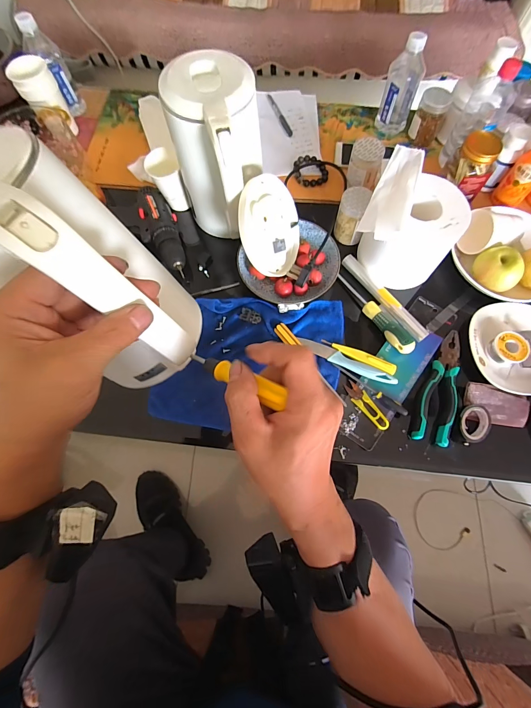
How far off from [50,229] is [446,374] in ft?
1.717

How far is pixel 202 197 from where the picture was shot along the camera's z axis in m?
0.535

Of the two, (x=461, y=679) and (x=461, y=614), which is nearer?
(x=461, y=679)

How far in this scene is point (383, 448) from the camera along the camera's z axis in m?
0.461

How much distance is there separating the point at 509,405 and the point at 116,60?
4.858ft

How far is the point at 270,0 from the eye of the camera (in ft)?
3.135

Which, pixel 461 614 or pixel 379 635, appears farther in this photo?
pixel 461 614

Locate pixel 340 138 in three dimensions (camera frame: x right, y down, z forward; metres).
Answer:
(0.165, -0.460, 0.673)

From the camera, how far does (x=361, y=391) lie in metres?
0.492

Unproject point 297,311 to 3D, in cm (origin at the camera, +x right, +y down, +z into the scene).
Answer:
(5.7, -7.2, 53.1)

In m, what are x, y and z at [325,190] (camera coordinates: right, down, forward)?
(0.123, -0.324, 0.623)

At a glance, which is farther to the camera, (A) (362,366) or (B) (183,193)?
(B) (183,193)

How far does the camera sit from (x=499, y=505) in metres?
0.779

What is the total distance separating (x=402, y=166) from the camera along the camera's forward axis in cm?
49.0

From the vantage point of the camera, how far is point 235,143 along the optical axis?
16.17 inches

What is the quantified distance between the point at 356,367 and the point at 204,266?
0.330 metres

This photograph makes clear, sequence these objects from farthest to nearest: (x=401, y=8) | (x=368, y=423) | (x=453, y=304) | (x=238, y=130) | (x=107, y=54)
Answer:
(x=107, y=54) > (x=401, y=8) > (x=453, y=304) > (x=368, y=423) > (x=238, y=130)

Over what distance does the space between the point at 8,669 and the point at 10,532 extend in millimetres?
121

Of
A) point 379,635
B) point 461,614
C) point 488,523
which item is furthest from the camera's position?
point 488,523

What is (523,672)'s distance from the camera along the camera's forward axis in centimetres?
49.9

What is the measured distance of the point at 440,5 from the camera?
90.9 cm

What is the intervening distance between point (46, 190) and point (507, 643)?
1039 millimetres

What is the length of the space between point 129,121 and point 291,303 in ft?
1.862
